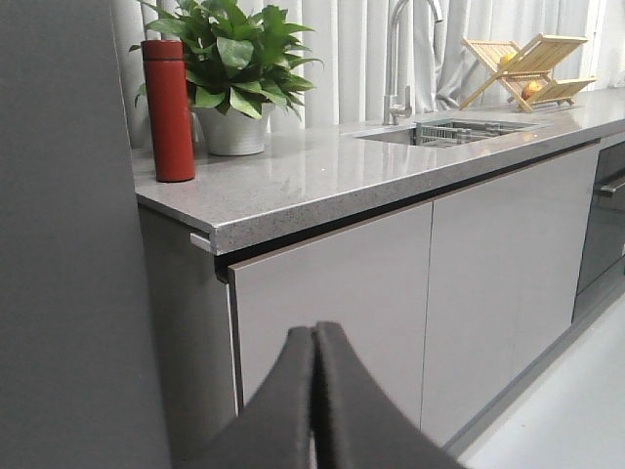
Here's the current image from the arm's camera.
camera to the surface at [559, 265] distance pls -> roughly 152.3 cm
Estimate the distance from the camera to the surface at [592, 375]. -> roughly 163.4 cm
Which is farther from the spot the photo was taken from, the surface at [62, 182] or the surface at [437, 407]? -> the surface at [437, 407]
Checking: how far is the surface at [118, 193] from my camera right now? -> roughly 58.6 cm
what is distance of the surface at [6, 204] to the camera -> roughly 49.4 cm
